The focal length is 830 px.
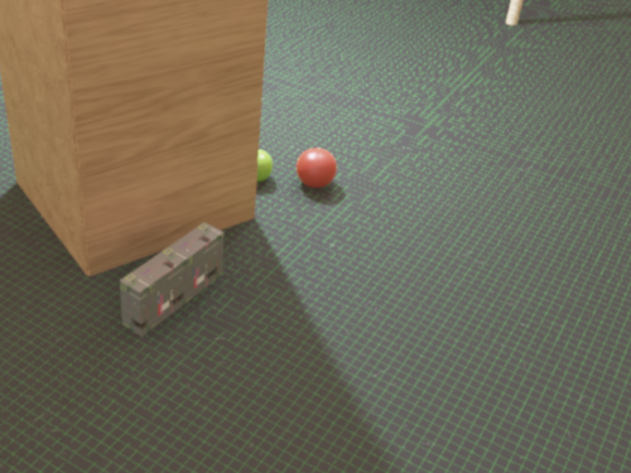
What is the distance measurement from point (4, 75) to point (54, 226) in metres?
0.261

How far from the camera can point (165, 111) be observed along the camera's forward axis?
1201 mm

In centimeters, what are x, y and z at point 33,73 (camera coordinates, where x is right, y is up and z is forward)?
(-41.5, 24.0, 119.1)

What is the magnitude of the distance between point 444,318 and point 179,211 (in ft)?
1.475

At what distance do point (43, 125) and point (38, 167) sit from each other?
114mm

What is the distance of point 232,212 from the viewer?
1.405 meters

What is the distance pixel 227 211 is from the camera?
1395 millimetres

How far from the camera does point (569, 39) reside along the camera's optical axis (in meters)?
2.181

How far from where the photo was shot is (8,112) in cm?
137.0

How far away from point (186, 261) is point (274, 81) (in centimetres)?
76.9

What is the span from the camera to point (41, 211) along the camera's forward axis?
4.563ft

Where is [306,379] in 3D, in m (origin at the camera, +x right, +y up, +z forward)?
(-0.014, -0.199, 1.158)

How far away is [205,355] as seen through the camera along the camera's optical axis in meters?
1.174

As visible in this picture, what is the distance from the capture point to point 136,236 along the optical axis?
4.260 ft

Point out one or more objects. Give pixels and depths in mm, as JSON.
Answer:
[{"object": "box", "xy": [171, 279], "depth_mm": 1191}]
